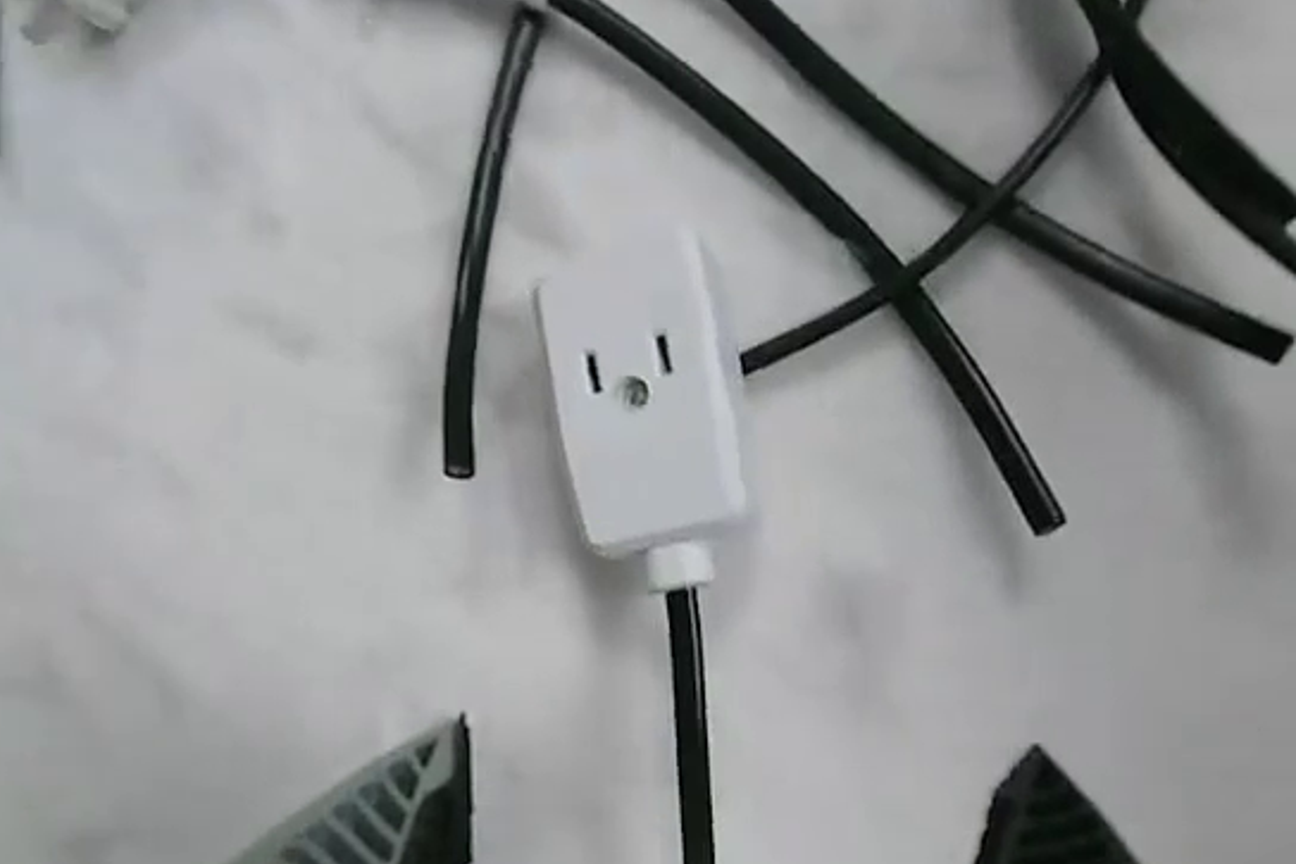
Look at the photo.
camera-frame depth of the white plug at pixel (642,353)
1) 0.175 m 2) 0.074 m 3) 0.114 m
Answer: 1
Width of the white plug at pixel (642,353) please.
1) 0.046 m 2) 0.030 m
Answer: 2
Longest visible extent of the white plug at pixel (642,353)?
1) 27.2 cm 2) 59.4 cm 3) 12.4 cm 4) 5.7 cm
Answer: 4
